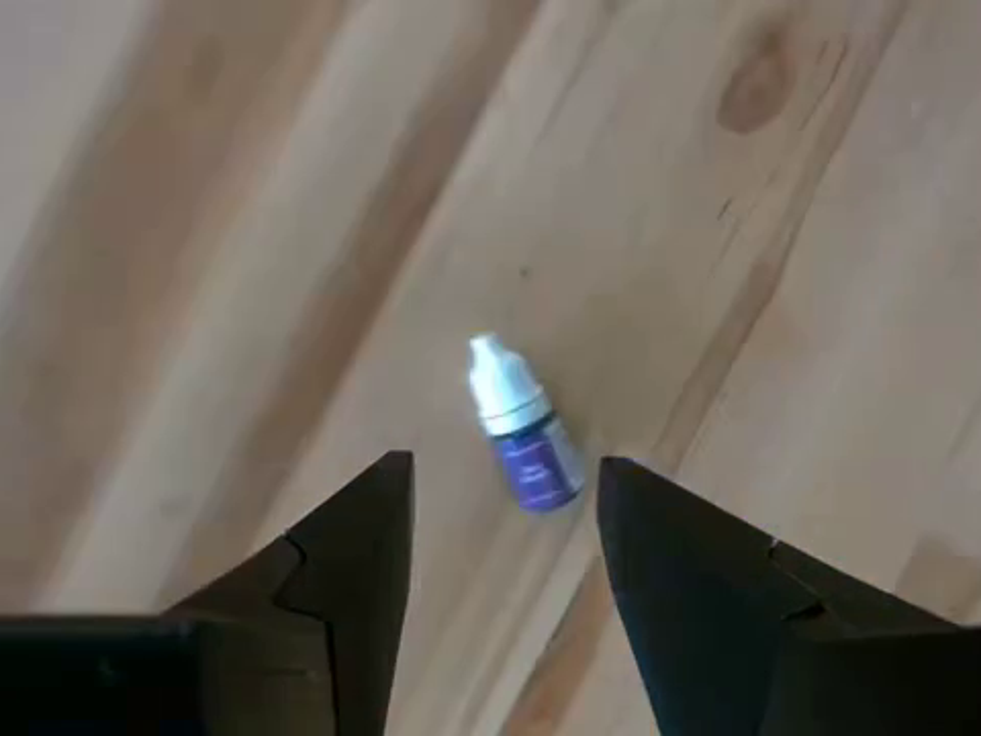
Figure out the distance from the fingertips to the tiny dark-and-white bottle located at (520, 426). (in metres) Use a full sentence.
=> The Euclidean distance from the gripper fingertips to the tiny dark-and-white bottle located at (520, 426) is 0.068m.
